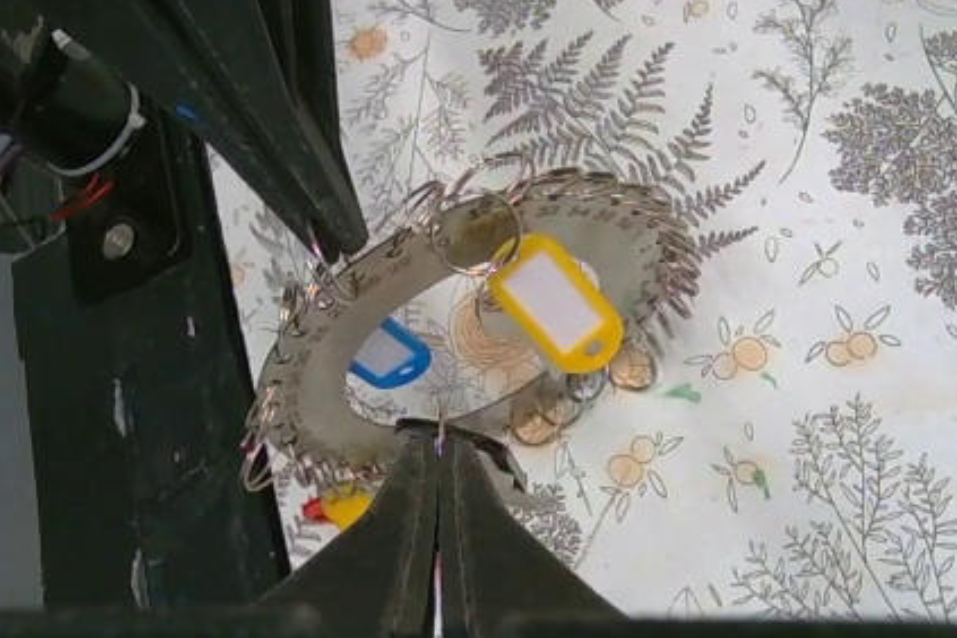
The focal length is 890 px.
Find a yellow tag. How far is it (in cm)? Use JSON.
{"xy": [571, 322], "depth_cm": 24.2}
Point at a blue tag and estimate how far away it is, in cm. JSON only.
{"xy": [394, 356], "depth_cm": 26.3}
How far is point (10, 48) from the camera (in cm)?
38.7
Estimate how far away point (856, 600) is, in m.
0.277
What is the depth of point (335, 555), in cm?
9.4
